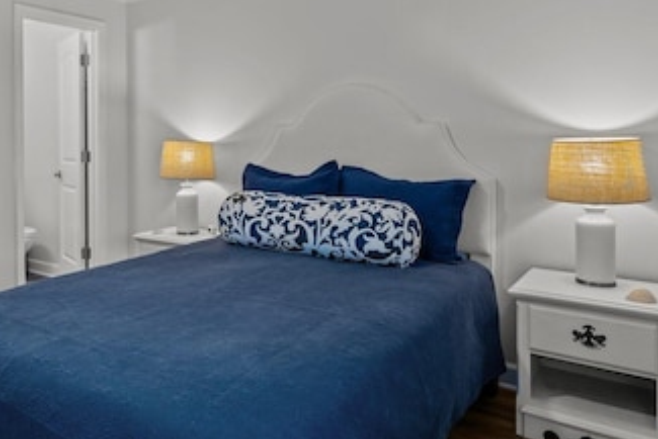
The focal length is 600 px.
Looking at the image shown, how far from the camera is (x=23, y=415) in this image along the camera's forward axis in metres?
1.47

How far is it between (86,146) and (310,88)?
205 cm

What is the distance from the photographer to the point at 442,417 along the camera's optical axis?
6.88ft

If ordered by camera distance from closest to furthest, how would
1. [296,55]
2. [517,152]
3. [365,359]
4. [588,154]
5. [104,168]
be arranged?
[365,359] → [588,154] → [517,152] → [296,55] → [104,168]

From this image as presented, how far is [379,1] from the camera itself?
3.37 metres

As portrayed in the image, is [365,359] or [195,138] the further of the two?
[195,138]

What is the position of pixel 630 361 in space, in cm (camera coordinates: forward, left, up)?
(251, -112, -51)

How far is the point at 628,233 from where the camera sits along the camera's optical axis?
2.89m

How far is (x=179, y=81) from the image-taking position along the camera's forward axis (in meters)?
4.17

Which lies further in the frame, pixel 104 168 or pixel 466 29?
pixel 104 168

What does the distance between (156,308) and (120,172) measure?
277cm

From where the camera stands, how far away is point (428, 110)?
331cm

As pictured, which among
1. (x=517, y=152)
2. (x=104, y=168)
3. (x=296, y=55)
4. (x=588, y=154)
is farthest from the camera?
(x=104, y=168)

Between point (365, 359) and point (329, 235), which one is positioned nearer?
point (365, 359)

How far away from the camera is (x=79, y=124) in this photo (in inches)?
181

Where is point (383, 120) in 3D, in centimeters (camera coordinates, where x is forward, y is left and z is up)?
(340, -30, 57)

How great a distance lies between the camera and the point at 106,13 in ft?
13.9

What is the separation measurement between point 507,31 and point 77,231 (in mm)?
3641

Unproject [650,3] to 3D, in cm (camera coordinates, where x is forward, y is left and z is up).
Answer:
(273, -141, 97)

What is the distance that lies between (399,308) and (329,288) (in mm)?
316

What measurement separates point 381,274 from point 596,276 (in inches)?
34.7

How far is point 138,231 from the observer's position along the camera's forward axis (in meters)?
4.55

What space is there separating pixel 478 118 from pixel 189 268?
167cm
